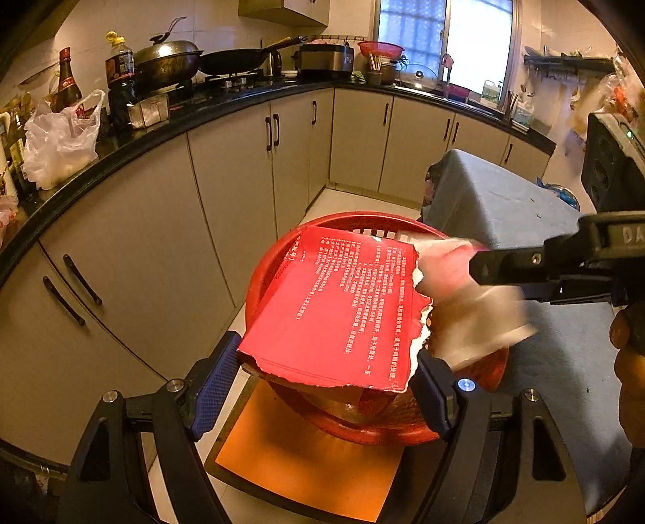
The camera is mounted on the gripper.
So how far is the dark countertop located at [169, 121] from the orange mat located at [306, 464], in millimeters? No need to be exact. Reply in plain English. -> The dark countertop located at [169, 121] and the orange mat located at [306, 464] are 644 mm apart.
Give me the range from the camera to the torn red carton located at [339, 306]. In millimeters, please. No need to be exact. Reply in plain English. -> The range from the camera to the torn red carton located at [339, 306] is 121 mm.
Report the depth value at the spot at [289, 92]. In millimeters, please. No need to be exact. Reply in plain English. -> The spot at [289, 92] lies at roughly 790 mm from the camera.
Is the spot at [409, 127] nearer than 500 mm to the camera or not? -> Nope.
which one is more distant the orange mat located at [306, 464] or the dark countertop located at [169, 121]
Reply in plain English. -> Out of the orange mat located at [306, 464] and the dark countertop located at [169, 121], the one further from the camera is the dark countertop.
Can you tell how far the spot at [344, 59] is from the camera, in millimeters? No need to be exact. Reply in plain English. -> Relative to the camera, the spot at [344, 59] sits at a depth of 1101 mm.
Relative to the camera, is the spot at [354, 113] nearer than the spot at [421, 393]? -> Nope.
